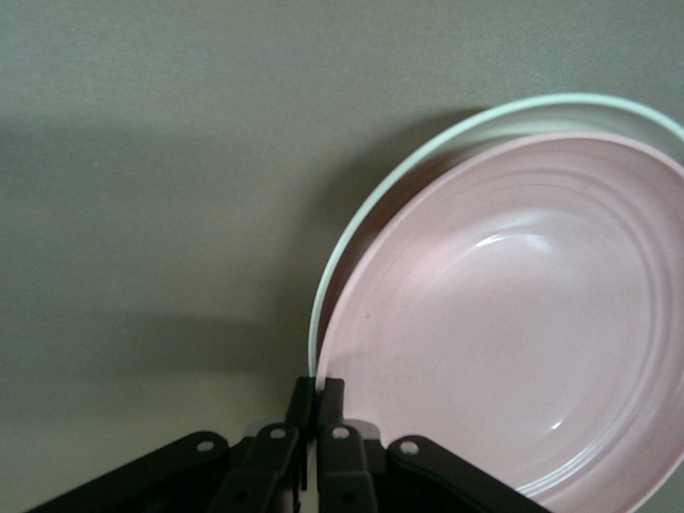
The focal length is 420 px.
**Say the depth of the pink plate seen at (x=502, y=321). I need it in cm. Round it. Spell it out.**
Eighteen centimetres.

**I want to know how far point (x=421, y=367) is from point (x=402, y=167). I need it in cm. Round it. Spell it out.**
Nine centimetres.

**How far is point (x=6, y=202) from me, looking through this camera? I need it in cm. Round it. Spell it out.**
Seventeen centimetres.

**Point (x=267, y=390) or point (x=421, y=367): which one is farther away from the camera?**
Point (x=267, y=390).

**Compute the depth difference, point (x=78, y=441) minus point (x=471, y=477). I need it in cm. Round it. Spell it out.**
Eleven centimetres.

